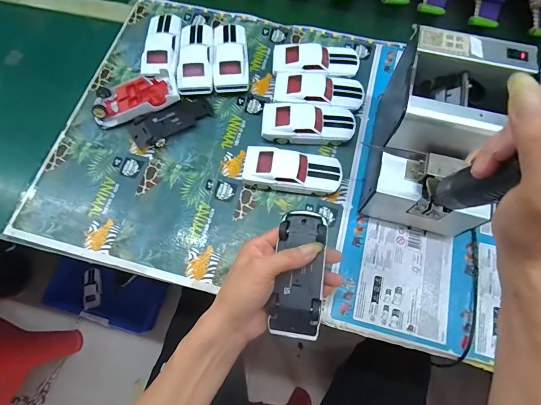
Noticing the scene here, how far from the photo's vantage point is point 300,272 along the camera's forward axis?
0.322 m

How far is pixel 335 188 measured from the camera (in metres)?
0.410

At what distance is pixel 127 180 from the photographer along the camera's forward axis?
1.439ft

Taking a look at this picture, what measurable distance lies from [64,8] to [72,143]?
32.0 cm

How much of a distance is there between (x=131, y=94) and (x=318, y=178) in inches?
11.60

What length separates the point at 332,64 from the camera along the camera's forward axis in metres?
0.472

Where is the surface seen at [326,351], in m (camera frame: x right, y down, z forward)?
(0.179, 0.478, 0.995)

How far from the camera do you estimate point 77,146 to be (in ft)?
1.499

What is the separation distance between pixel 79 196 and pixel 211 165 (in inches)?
7.38

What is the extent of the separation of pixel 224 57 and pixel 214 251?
0.955 feet

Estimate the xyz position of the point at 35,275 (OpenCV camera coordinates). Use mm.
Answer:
(-830, 258, 1101)

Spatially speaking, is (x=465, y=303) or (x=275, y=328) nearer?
(x=275, y=328)

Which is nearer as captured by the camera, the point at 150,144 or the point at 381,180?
the point at 381,180

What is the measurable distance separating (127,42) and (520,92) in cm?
55.7

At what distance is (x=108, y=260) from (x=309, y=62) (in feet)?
1.293

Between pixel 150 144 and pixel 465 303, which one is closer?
pixel 465 303

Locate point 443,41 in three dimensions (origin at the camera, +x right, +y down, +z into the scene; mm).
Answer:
(181, -168, 325)

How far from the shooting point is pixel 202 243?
1.328 feet

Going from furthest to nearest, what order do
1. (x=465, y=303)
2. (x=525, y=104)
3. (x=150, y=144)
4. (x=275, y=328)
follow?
1. (x=150, y=144)
2. (x=465, y=303)
3. (x=275, y=328)
4. (x=525, y=104)

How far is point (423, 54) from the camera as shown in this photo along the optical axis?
326 millimetres

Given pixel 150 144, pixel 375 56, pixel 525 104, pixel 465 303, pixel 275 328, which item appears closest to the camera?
pixel 525 104

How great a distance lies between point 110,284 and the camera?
42.74 inches

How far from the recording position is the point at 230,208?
16.59 inches
